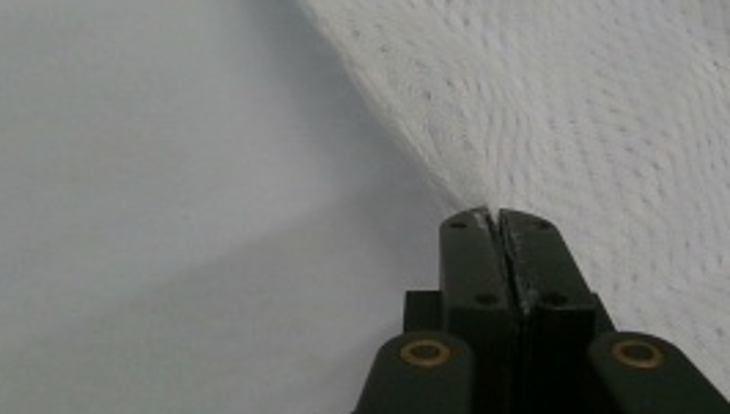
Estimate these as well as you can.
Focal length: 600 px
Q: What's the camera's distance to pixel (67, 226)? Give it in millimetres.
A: It's 121mm away.
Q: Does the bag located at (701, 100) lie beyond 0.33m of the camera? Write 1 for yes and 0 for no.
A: 0
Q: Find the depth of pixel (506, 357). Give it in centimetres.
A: 7.8cm from the camera.
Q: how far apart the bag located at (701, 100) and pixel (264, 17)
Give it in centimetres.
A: About 12.5cm.
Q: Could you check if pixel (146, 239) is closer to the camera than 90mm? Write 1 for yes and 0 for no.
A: 0
